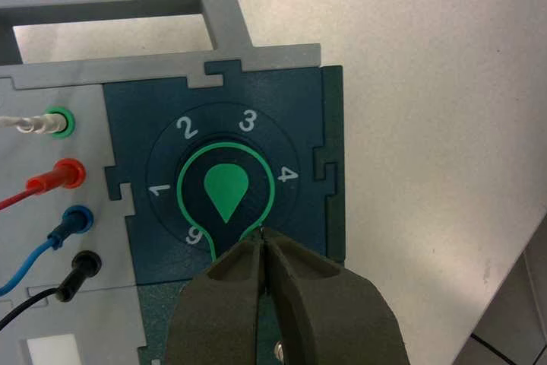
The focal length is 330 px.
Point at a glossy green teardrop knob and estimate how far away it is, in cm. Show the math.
Pixel: (226, 188)
Opposite edges: (187, 218), (265, 160)
Size in pixels = √((265 - 187)² + (218 - 160)²) = 97 px
Physical size ≈ 4.3 cm
Distance from the camera = focal length × physical size / size in pixels = 330 × 4.3 / 97 = 14.6 cm
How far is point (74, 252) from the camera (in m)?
0.17
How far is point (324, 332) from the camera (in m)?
0.07
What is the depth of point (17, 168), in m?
0.15
